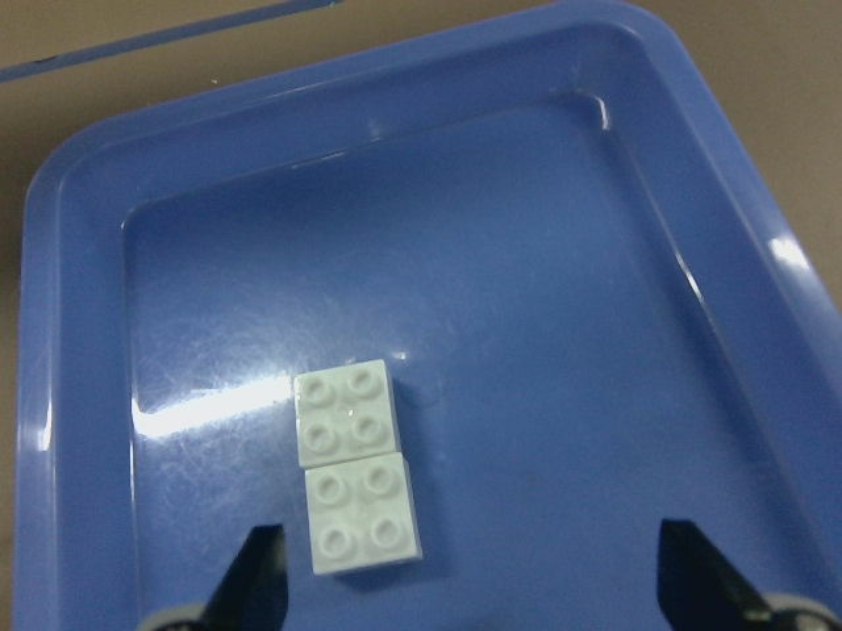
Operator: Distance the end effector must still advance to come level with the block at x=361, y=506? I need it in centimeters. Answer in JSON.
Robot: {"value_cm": 3.0}
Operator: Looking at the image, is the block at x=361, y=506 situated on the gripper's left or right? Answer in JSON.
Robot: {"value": "left"}
